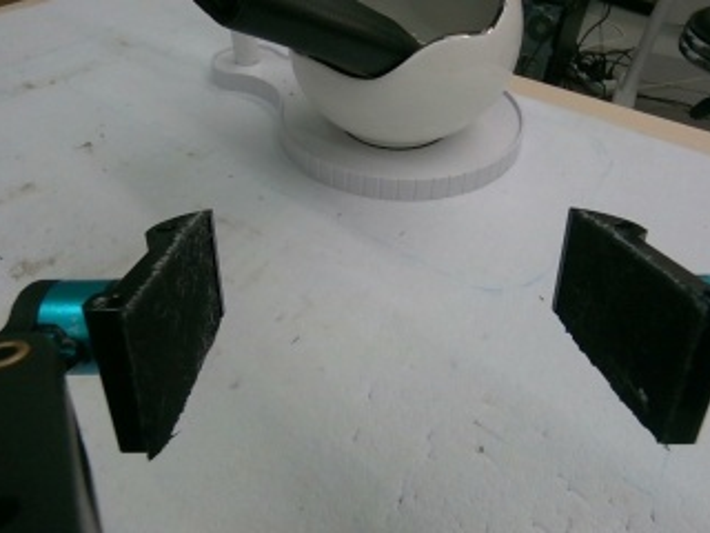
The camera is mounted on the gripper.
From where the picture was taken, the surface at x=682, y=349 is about 3.0 inches away.
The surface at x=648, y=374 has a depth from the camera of 3.3 inches.
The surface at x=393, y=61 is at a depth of 9.3 inches.
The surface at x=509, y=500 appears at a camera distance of 6.7 inches.
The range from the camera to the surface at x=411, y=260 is 9.9 inches.
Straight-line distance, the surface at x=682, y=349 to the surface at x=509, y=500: 4.6 inches.
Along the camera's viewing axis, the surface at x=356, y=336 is 8.6 inches out.
